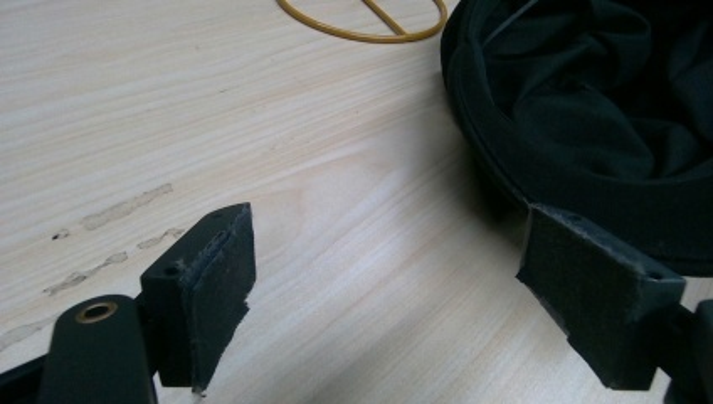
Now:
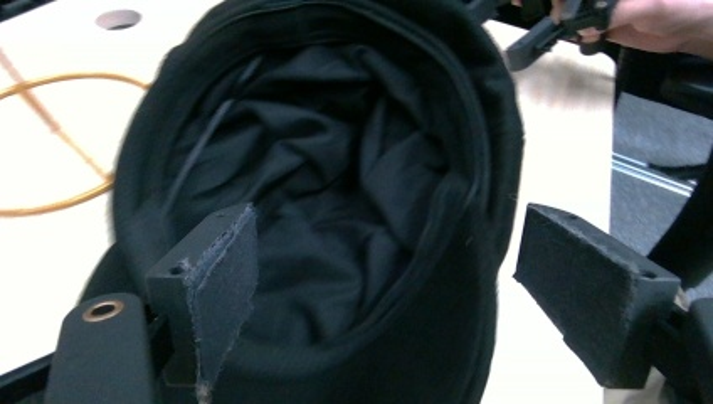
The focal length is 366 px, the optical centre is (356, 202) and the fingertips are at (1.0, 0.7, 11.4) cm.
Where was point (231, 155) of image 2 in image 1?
[540, 32]
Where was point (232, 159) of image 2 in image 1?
[540, 35]
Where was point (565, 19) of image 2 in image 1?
out of view
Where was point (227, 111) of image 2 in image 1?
out of view
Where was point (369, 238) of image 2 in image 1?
[665, 130]
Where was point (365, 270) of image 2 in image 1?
[661, 152]
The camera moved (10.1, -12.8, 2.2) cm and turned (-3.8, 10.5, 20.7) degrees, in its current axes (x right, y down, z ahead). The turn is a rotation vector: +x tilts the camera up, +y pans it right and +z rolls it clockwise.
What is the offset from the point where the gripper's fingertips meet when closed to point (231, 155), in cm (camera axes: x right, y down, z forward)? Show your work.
Same point in image 1: (540, 32)
Lens distortion: small
Without the rotation = (540, 32) rotated by (3.8, -10.5, -20.7) degrees = (396, -29)
Shift in y = -29 − 155 = -184 px
Pixels from centre = -29 − 202 = -231 px
Depth = (focal length × move down − pixels from centre × move ahead) / shift = (366 × (-12.8) − (-231) × 2.2) / (-184) = (-4684.8 − (-508.2)) / (-184) = -4176.6 / (-184) = 22.7 cm
Right of the camera = (x − centre x) × depth / focal length = (231 − 356) × 22.7 / 366 = -7.8 cm
Down from the camera = (y − centre y) × depth / focal length = (155 − 202) × 22.7 / 366 = -2.9 cm
Offset = (right, down, depth) − fingertips = (-7.8, -2.9, 22.7) − (1.0, 0.7, 11.4) = (-8.8, -3.6, 11.3) cm
Between the fingers? no
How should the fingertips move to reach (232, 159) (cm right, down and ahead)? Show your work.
Same point in image 1: (540, 35)
Lens distortion: small
Without the rotation = (540, 35) rotated by (3.8, -10.5, -20.7) degrees = (397, -27)
Shift in y = -27 − 159 = -186 px
Pixels from centre = -27 − 202 = -229 px
Depth = (focal length × move down − pixels from centre × move ahead) / shift = (366 × (-12.8) − (-229) × 2.2) / (-186) = (-4684.8 − (-503.8)) / (-186) = -4181 / (-186) = 22.5 cm
Right of the camera = (x − centre x) × depth / focal length = (232 − 356) × 22.5 / 366 = -7.6 cm
Down from the camera = (y − centre y) × depth / focal length = (159 − 202) × 22.5 / 366 = -2.6 cm
Offset = (right, down, depth) − fingertips = (-7.6, -2.6, 22.5) − (1.0, 0.7, 11.4) = (-8.6, -3.3, 11.1) cm
Between the fingers? no
